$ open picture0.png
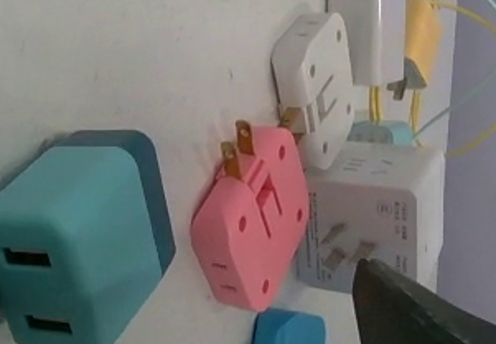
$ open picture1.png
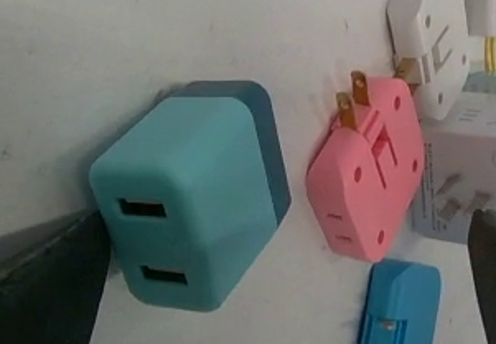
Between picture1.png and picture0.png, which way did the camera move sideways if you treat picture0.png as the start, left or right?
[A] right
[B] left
B
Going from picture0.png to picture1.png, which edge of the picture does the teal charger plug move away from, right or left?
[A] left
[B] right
A
